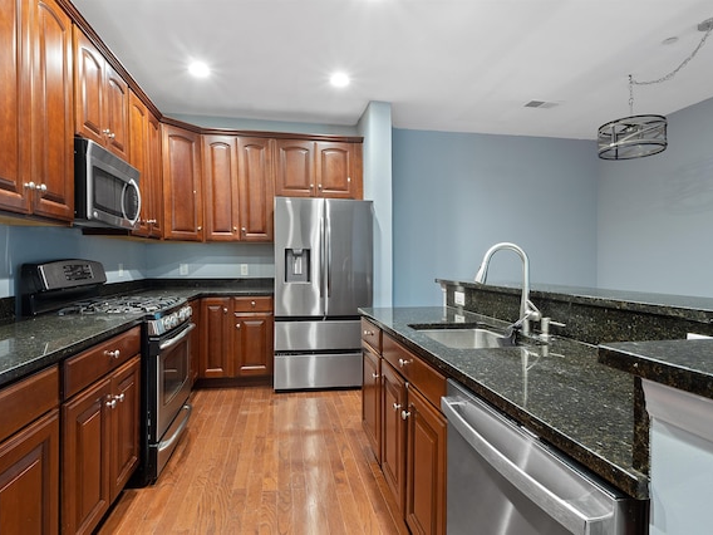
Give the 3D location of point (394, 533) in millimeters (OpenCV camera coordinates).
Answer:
(167, 1168, 1663)

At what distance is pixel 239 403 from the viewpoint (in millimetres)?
3174

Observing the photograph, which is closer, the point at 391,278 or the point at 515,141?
the point at 391,278

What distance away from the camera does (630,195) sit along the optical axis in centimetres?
446

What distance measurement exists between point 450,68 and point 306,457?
3.01m

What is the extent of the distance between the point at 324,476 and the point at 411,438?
0.86 meters

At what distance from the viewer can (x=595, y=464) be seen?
60 cm

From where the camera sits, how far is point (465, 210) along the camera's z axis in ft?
14.9

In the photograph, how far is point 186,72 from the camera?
297 centimetres

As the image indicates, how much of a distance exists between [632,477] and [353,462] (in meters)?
1.95

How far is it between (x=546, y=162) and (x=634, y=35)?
2.15 meters

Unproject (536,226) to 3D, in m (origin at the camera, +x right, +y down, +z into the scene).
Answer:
(2.23, -0.51, 4.73)

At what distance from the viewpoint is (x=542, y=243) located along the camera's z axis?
4.74m

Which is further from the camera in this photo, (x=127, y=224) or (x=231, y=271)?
(x=231, y=271)

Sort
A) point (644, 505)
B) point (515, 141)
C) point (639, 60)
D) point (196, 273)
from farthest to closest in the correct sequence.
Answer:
point (515, 141), point (196, 273), point (639, 60), point (644, 505)

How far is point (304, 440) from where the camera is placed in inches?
98.6

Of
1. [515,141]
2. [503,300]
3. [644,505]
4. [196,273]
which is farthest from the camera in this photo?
[515,141]

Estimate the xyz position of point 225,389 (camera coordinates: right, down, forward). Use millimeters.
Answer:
(-1240, 1154, 3528)

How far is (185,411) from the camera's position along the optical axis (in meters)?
2.49

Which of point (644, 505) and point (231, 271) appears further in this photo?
point (231, 271)

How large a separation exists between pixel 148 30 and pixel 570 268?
4976 mm

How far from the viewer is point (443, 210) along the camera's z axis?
4.48 metres

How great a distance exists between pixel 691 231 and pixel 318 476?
4.25m
